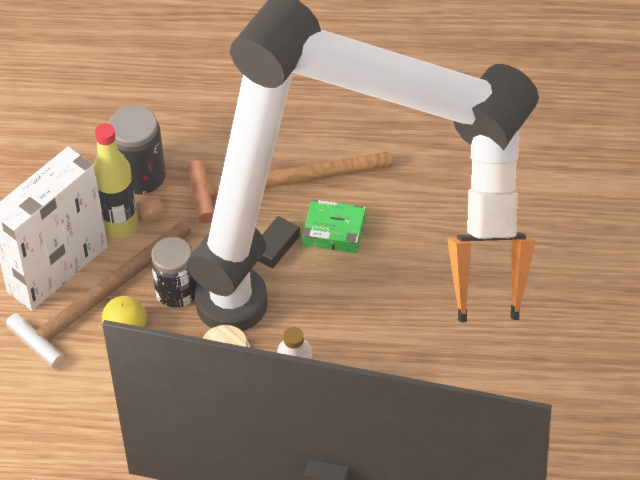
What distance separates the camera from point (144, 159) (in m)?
3.896

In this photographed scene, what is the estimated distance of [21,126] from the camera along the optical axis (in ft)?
13.335

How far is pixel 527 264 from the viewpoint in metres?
3.439

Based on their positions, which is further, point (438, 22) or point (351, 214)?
point (438, 22)

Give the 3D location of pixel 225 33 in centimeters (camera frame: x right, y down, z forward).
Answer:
(-16.0, -35.0, 417.5)

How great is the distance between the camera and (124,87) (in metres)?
4.109

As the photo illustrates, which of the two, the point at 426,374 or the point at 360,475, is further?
the point at 426,374

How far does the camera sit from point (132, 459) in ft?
11.297

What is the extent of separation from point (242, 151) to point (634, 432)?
743 millimetres

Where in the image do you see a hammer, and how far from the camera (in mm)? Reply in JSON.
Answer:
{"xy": [281, 177], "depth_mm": 3950}

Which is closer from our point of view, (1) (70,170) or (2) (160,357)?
(2) (160,357)

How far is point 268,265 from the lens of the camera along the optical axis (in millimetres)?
3867

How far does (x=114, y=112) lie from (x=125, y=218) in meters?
0.266

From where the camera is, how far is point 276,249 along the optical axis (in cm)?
385.9

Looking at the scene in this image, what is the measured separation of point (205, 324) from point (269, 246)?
0.540 feet

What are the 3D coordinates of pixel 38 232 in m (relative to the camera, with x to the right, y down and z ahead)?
(-0.426, -0.011, 3.726)

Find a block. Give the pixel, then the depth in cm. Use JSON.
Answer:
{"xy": [278, 240], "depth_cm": 386.9}

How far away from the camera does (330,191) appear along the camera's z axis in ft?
12.988

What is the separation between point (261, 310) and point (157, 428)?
0.474 m
